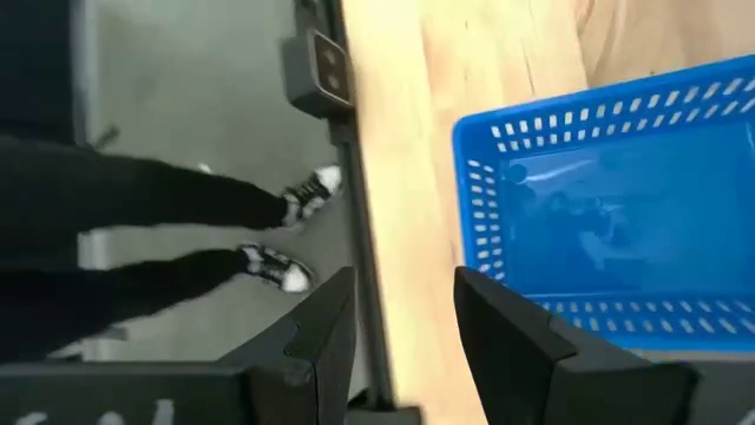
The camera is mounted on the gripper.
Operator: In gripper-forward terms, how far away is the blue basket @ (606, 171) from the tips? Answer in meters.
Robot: Around 0.111 m to go.
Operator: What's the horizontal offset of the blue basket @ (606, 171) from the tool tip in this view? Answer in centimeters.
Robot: Roughly 11.8 cm right for the blue basket @ (606, 171).
